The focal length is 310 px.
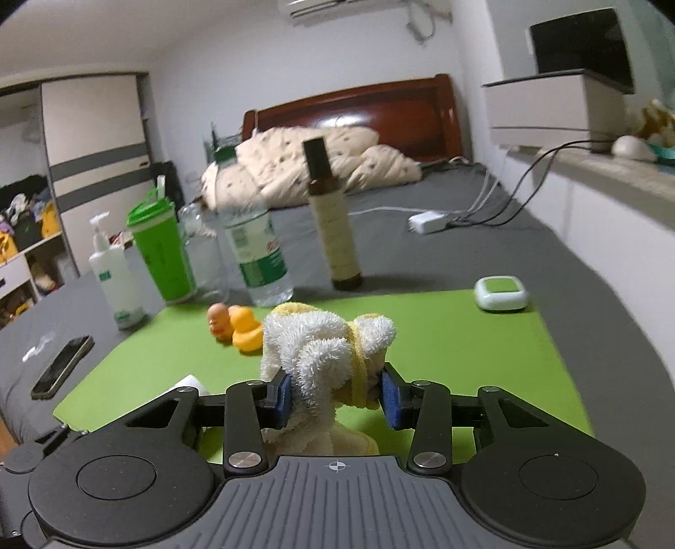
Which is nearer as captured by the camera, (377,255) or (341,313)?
(341,313)

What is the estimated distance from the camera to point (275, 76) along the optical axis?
1.851m

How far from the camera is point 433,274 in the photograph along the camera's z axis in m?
0.406

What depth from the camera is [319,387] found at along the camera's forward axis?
11.2cm

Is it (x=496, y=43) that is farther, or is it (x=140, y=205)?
(x=496, y=43)

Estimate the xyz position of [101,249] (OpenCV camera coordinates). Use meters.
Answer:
(-0.372, -0.068, 0.394)

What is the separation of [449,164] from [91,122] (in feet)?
8.437

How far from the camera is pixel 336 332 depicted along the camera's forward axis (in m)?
0.121

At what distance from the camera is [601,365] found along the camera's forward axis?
0.618 feet

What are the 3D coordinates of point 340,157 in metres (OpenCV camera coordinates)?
(0.012, -0.509, 1.122)

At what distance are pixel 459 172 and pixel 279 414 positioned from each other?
4.507 feet

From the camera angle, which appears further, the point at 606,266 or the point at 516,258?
the point at 516,258

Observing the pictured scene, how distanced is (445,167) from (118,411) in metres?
1.472

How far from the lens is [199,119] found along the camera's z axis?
2161mm

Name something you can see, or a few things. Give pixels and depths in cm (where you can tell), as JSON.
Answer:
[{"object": "small green-topped case", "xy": [501, 292], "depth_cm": 28.7}, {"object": "phone", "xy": [63, 365]}]

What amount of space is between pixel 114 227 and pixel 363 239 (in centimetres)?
233.0

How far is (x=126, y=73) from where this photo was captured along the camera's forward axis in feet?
5.917

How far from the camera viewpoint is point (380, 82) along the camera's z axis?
5.592 ft
